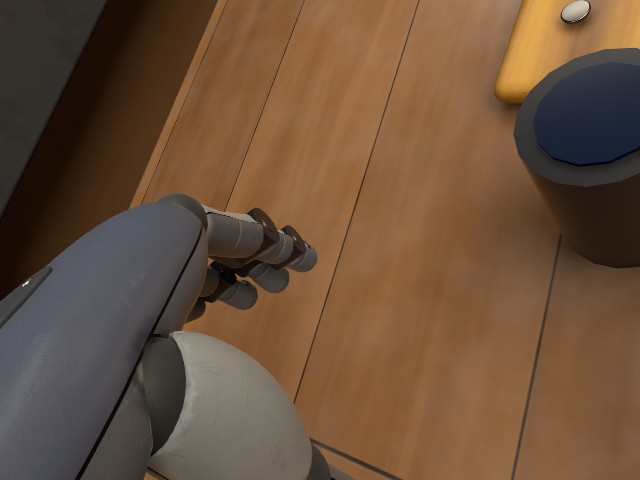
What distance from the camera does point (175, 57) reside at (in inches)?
47.19

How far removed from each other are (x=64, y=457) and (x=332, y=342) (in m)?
0.260

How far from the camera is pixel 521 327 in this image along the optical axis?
259mm

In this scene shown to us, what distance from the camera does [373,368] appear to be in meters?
0.300

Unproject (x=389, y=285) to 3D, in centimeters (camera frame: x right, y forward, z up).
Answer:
(4.4, 31.5, -2.9)

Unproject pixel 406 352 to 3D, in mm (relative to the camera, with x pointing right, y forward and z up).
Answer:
(51, 291, -66)

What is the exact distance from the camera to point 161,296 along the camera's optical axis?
10.3cm

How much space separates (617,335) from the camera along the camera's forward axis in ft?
0.765

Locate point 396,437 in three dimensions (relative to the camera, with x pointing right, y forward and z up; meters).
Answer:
(0.043, 0.276, -0.110)

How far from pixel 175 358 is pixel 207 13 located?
133.3 centimetres

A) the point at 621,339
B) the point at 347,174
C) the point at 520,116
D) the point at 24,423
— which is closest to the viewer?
the point at 24,423

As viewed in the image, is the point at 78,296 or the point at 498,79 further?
the point at 498,79

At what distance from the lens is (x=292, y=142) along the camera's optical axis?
0.424 m

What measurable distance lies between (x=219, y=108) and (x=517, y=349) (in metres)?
0.383

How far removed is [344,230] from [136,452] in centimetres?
28.0

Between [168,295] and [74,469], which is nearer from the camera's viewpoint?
[74,469]

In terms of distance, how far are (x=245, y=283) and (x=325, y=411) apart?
0.123 meters

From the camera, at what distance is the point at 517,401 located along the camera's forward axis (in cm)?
24.7

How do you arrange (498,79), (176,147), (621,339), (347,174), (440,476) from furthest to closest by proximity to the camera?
1. (176,147)
2. (347,174)
3. (498,79)
4. (440,476)
5. (621,339)

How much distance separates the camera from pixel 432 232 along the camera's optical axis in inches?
12.27

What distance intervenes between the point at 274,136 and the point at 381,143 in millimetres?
118

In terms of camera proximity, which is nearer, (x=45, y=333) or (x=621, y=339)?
(x=45, y=333)

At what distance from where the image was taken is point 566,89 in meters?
0.194
